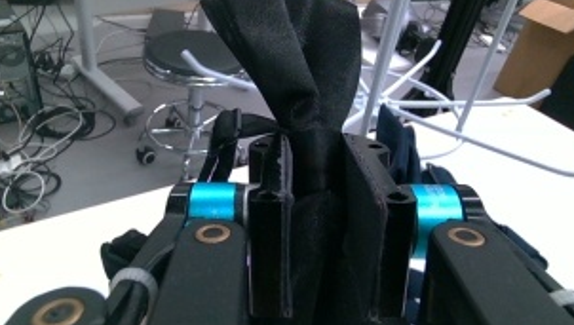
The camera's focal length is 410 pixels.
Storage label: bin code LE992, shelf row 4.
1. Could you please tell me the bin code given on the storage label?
The bin code is LE992.
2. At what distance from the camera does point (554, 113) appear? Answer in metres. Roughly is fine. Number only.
2.2
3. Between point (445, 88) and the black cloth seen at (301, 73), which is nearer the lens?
black cloth seen at (301, 73)
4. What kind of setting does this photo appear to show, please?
A cluttered lab or workshop
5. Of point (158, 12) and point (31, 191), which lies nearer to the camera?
point (31, 191)
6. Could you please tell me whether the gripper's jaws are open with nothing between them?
No, the jaws are holding something between them.
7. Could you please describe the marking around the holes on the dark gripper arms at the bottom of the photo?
Bronze-coloured rings
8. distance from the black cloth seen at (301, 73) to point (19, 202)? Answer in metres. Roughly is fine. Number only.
1.3
